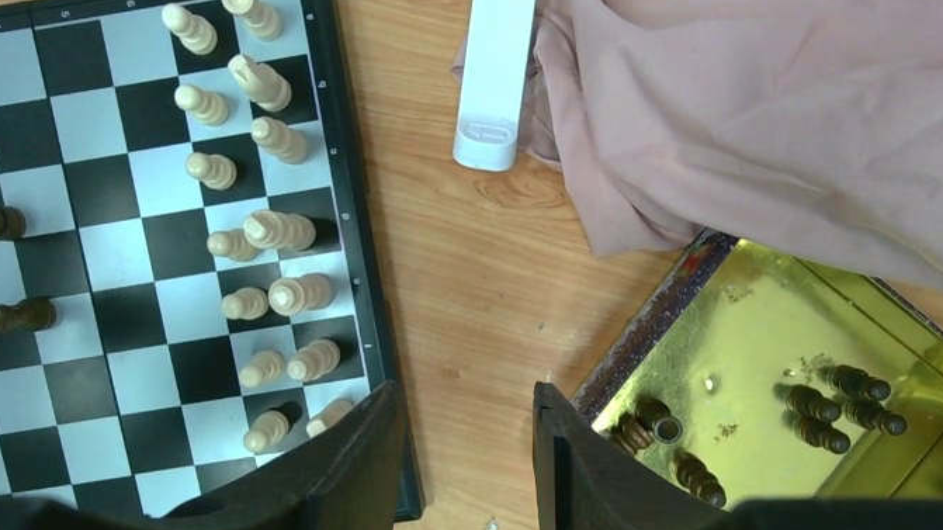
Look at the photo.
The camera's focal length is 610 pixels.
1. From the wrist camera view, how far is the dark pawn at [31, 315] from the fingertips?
9.9 in
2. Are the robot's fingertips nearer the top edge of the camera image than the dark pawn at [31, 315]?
no
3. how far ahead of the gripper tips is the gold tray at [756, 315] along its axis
4.8 in
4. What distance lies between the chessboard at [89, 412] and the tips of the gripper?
9.9 in
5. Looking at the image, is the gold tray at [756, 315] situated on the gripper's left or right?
right
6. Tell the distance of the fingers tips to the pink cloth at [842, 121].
5.7 in
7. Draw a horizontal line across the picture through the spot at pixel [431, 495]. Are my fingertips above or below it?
above
